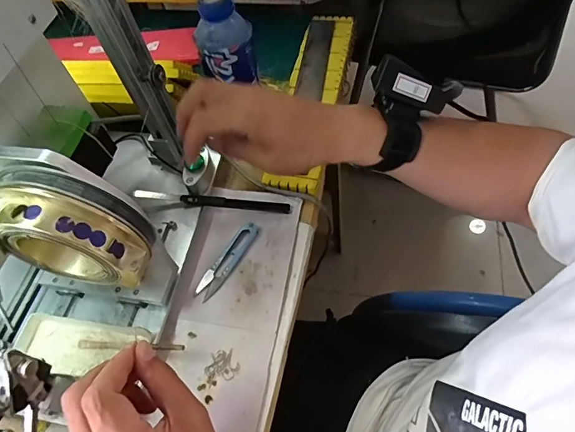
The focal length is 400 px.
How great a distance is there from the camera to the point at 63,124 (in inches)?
15.51

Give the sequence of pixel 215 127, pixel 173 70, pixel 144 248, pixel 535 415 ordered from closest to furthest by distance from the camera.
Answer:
1. pixel 535 415
2. pixel 144 248
3. pixel 215 127
4. pixel 173 70

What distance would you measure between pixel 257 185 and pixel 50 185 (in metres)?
0.257

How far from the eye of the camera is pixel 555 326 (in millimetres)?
274

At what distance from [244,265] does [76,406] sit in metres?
0.216

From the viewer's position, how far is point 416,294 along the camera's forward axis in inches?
22.46

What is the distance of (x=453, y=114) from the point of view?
39.6cm

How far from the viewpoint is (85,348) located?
15.43 inches

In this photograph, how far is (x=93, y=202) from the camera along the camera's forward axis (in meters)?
0.274

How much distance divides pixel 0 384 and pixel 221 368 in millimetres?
179

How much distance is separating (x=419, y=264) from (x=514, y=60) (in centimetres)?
53.4

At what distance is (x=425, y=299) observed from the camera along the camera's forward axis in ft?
1.838

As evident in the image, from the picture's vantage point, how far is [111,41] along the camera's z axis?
376mm

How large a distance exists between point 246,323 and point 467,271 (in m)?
0.843

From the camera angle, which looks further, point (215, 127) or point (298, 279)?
point (298, 279)

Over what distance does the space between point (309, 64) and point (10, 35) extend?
376 millimetres

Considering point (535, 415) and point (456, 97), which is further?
point (456, 97)

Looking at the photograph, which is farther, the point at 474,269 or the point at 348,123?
the point at 474,269

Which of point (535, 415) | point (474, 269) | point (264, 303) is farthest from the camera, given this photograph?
point (474, 269)

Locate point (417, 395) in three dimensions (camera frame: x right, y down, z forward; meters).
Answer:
(0.135, 0.186, 0.419)

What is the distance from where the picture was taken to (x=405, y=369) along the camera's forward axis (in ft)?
1.646

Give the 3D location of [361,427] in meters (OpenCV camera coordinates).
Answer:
(0.083, 0.237, 0.452)

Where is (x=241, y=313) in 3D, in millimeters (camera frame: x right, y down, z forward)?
(-47, 101, 416)
